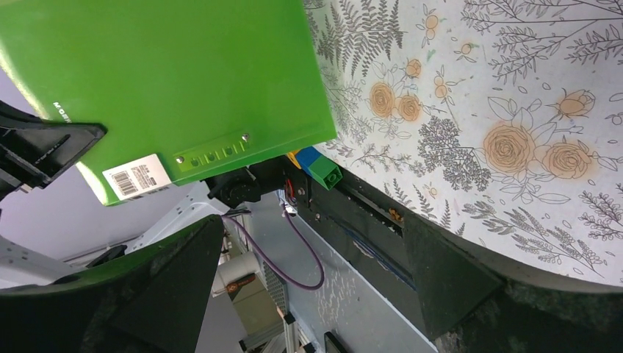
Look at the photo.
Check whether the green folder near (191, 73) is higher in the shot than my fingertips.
Yes.
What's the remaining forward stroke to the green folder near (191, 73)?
0.24 m.
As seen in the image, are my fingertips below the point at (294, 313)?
No.
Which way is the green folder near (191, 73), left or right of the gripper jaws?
Left.
